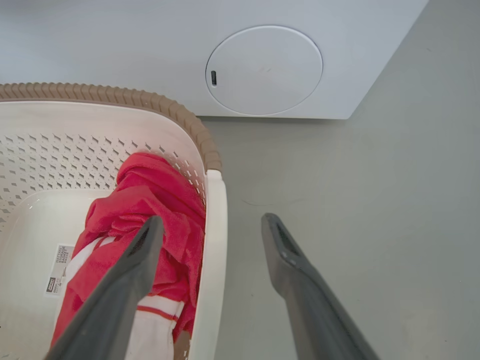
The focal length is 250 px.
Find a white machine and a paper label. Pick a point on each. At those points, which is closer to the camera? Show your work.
White machine: at (246, 58), depth ≈ 18.4 cm
Paper label: at (64, 249), depth ≈ 27.7 cm
Comparison: 18.4 < 27.7
Closer: white machine
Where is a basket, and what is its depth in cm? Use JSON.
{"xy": [9, 151], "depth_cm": 21.5}
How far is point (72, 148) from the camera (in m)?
0.21
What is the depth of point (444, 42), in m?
0.34
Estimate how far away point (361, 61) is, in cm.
17.5
